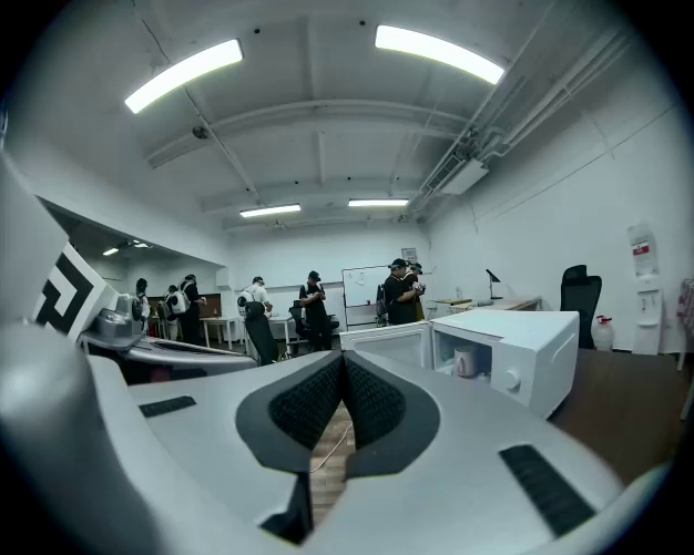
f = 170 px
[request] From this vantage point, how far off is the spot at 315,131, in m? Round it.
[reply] 1.9
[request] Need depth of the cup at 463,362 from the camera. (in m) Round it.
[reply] 0.5
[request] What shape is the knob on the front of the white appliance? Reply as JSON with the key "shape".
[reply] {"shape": "round"}
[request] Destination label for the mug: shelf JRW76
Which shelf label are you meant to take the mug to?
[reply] JRW76
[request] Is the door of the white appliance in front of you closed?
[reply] No, it's open.
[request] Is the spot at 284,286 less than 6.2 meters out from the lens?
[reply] yes
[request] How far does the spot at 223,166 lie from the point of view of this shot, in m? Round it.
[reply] 2.1
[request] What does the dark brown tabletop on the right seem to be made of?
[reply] It seems to be made of wood or a wood-look material.
